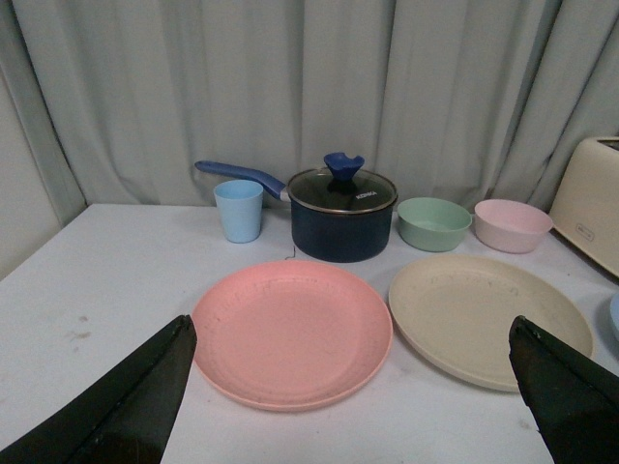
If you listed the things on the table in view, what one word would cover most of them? Kitchenware
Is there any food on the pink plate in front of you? No, the pink plate is empty.
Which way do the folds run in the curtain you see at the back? The folds in the curtain run vertically.
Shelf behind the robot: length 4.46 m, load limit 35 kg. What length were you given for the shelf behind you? 4.46 m
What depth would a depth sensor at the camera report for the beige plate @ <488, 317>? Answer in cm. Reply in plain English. The depth is 47.4 centimeters.
